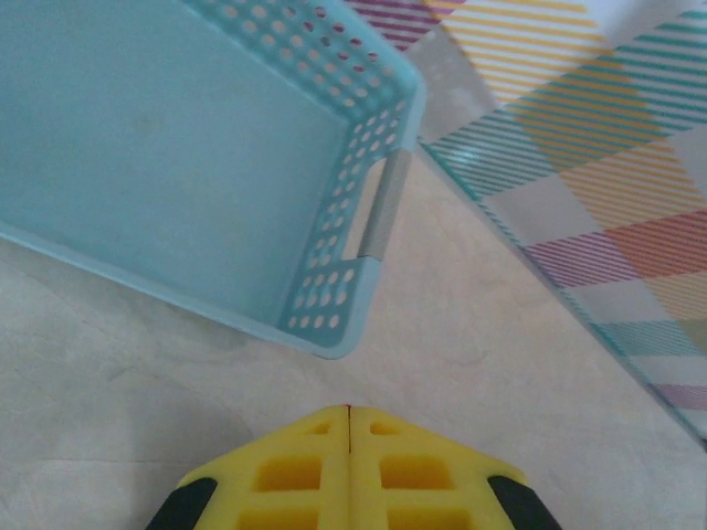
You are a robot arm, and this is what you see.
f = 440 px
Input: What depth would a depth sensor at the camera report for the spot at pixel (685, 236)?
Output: Around 397 mm.
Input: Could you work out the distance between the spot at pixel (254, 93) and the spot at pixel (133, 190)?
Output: About 115 mm.
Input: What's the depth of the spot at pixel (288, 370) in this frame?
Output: About 306 mm from the camera.
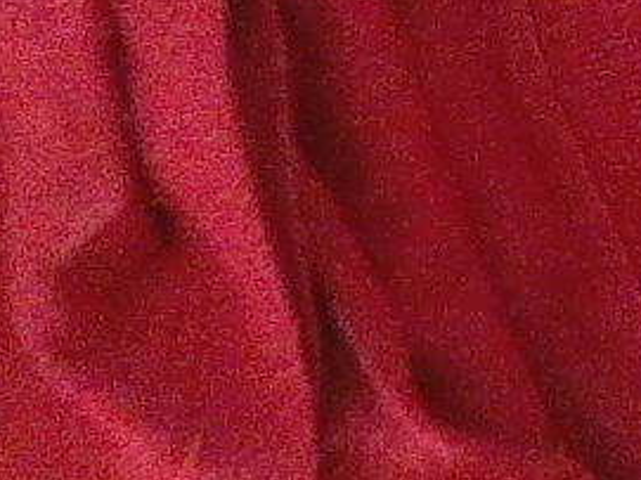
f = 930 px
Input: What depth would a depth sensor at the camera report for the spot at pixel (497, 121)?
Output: Around 120 mm.
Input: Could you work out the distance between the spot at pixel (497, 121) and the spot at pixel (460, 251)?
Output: About 18 mm.
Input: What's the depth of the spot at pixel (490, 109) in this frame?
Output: About 120 mm from the camera.
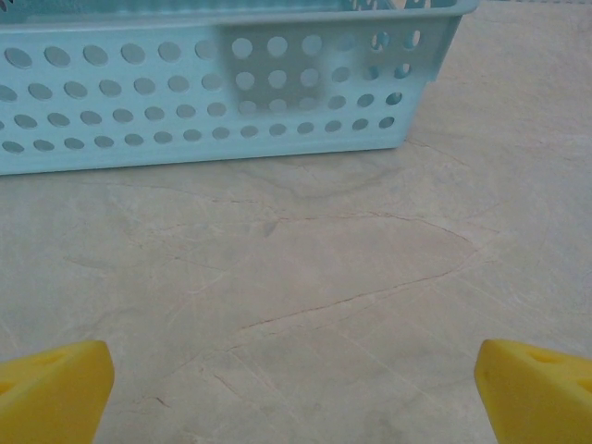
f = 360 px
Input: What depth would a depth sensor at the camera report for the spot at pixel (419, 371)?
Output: Around 142 mm.
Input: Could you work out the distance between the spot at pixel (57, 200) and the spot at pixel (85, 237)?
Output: About 32 mm.
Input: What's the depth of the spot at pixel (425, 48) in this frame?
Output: About 160 mm from the camera.
